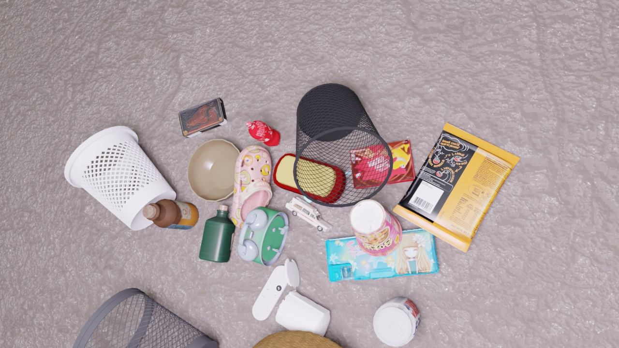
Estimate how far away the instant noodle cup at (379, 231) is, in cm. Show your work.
Edge pixels: (374, 200), (374, 256)
Physical span ≈ 11.0 cm
Apparent span = 256 - 200 = 56 px
Focal length ≈ 440 px
Depth = focal length * physical span / apparent span = 440 * 11.0 / 56 = 86.4 cm
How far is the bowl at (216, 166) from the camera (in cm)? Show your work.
Edge pixels: (213, 139), (213, 201)
Physical span ≈ 15.0 cm
Apparent span = 201 - 139 = 62 px
Depth = focal length * physical span / apparent span = 440 * 15.0 / 62 = 106.5 cm
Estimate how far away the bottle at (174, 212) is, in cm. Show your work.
Edge pixels: (142, 211), (198, 216)
Physical span ≈ 13.3 cm
Apparent span = sqrt((198 - 142)^2 + (216 - 211)^2) = 56 px
Depth = focal length * physical span / apparent span = 440 * 13.3 / 56 = 104.5 cm
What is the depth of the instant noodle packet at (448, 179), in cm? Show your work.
Edge pixels: (482, 140), (429, 232)
Physical span ≈ 21.6 cm
Apparent span = sqrt((482 - 429)^2 + (232 - 140)^2) = 106 px
Depth = focal length * physical span / apparent span = 440 * 21.6 / 106 = 89.7 cm
